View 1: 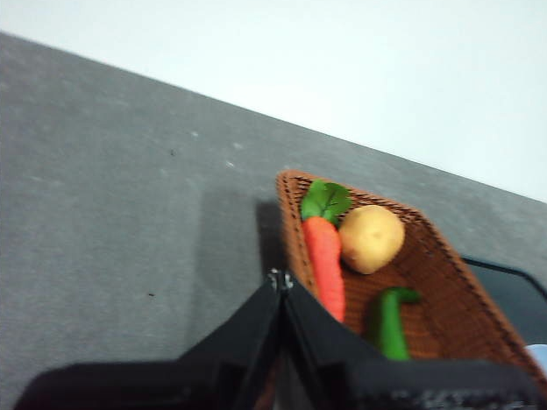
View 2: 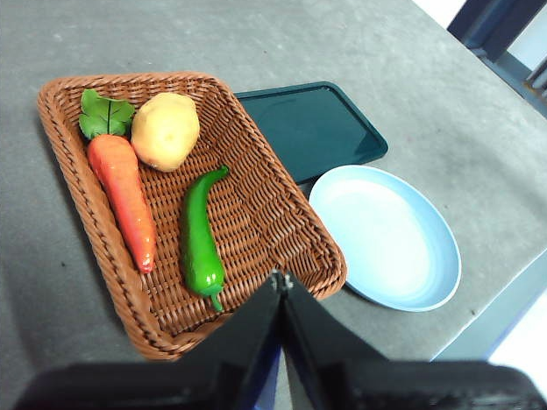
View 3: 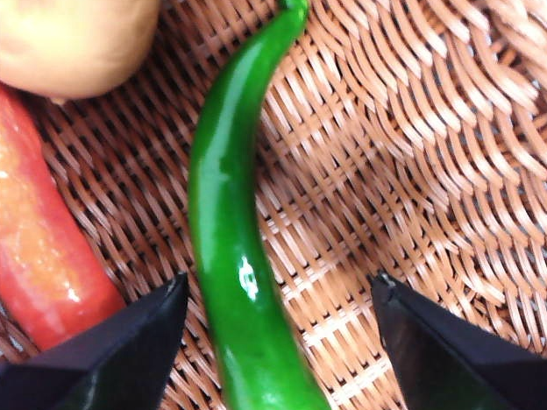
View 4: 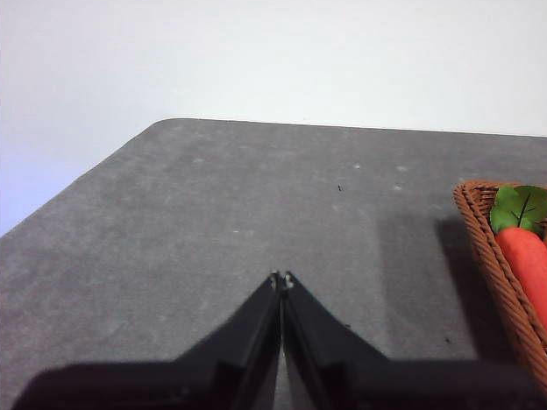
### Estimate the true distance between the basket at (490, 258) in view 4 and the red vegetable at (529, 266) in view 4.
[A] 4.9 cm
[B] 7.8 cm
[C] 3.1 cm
[A] 4.9 cm

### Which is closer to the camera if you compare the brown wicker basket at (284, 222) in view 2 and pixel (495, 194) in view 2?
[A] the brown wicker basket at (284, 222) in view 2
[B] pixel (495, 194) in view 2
[A] the brown wicker basket at (284, 222) in view 2

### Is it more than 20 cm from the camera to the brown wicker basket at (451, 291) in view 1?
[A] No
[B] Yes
[B] Yes

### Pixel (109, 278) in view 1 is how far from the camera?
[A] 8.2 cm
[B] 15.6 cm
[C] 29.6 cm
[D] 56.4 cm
[C] 29.6 cm

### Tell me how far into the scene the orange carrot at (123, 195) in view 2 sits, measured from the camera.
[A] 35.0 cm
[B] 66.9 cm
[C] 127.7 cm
[A] 35.0 cm

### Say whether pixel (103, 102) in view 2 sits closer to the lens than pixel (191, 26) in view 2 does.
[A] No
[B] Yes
[B] Yes

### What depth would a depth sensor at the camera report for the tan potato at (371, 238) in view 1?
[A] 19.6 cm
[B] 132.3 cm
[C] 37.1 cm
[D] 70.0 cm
[C] 37.1 cm

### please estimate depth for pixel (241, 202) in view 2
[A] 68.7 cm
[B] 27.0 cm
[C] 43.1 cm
[C] 43.1 cm

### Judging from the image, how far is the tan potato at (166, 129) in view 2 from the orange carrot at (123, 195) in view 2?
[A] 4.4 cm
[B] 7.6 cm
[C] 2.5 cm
[B] 7.6 cm

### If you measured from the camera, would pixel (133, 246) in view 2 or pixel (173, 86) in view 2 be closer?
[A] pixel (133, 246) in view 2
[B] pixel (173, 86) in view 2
[A] pixel (133, 246) in view 2

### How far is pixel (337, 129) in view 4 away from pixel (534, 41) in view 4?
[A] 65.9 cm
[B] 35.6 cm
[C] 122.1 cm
[B] 35.6 cm

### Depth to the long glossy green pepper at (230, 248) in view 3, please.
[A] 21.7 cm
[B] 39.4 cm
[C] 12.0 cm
[C] 12.0 cm

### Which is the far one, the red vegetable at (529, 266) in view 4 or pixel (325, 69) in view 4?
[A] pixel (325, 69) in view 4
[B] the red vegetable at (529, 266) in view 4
[A] pixel (325, 69) in view 4

